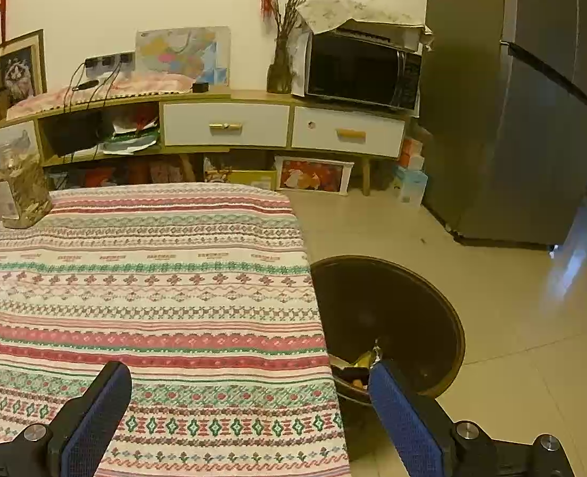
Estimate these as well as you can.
Prompt: depth of the spot at (156, 306) relative to the spot at (208, 417), how much more
Measure in centimeters. A rough figure will do.
Response: ~10 cm

Prompt: depth of the spot at (80, 244) relative to the spot at (179, 366), how much more
Measure in centimeters. A rough figure will do.
Response: ~14 cm

Prompt: depth of the spot at (327, 88) relative to the spot at (57, 281), how much more
Measure in centimeters. A rough figure will do.
Response: ~76 cm

Prompt: Depth to the spot at (76, 93), please. Measure in centimeters. A rough figure will do.
Response: ~99 cm

Prompt: Determine the distance from the spot at (179, 366) to the spot at (80, 244). Measure in centimeters. A rough figure will do.
Response: ~27 cm

